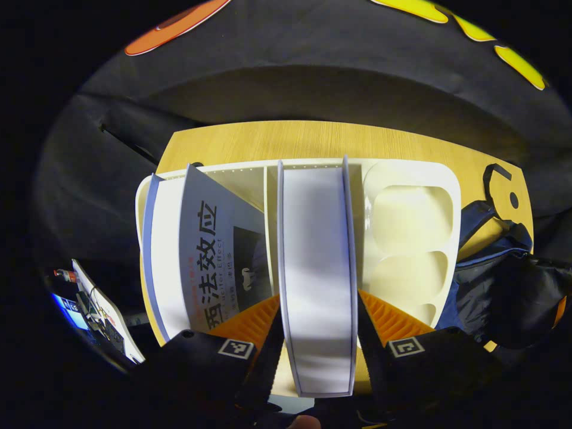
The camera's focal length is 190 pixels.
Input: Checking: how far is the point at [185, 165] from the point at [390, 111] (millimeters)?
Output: I get 462 mm.
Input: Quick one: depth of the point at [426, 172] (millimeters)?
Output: Somewhere near 116 mm.
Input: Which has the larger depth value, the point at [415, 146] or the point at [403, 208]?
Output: It's the point at [415, 146].
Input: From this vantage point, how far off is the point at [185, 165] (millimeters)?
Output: It's roughly 395 mm from the lens.
